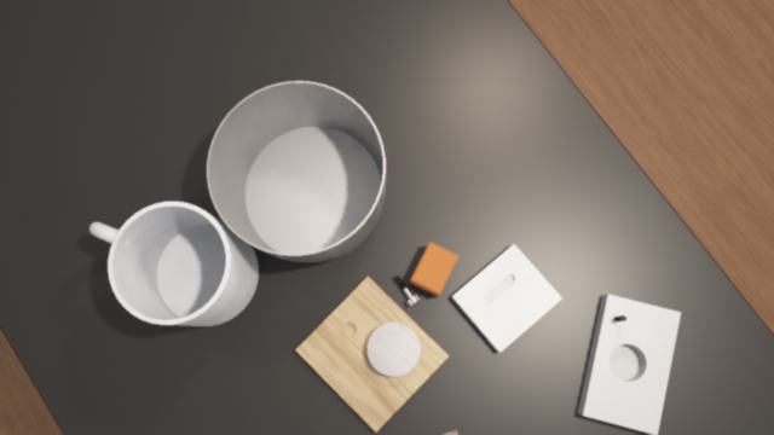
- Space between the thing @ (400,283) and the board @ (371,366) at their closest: 0.6 cm
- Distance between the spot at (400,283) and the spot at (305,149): 14.1 cm
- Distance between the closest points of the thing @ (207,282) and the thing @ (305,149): 0.4 cm
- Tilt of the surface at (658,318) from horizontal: 0°
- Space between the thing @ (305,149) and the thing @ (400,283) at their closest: 3.9 cm
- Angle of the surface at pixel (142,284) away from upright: 0°
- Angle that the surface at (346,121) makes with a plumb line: 4°
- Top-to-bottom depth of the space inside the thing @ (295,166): 9.4 cm
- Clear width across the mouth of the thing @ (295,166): 12.6 cm
